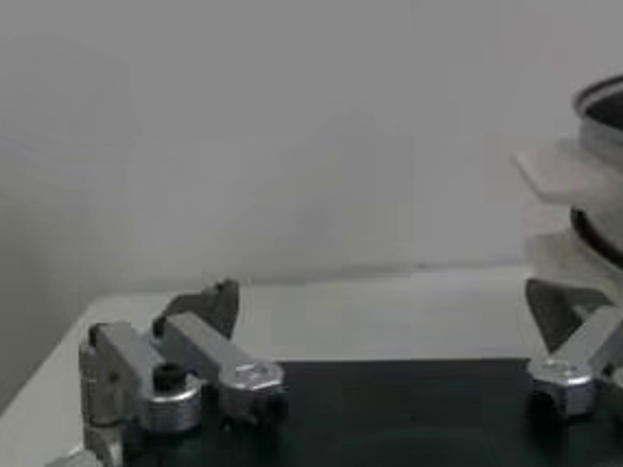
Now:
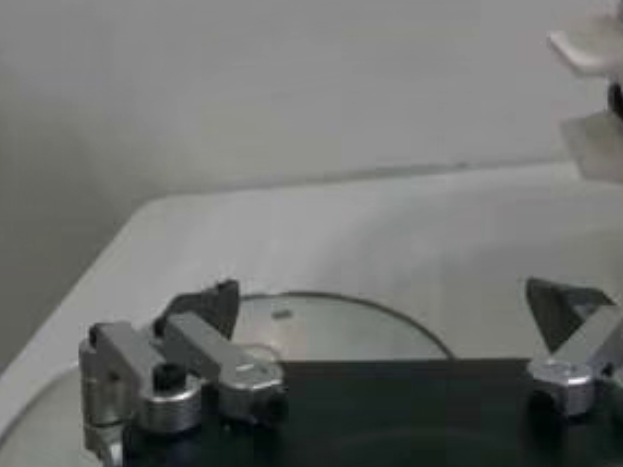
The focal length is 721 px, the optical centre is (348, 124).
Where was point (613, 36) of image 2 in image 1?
[576, 161]
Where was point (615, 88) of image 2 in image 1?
[578, 212]
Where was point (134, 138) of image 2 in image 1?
[88, 231]
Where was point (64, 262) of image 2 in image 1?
[5, 359]
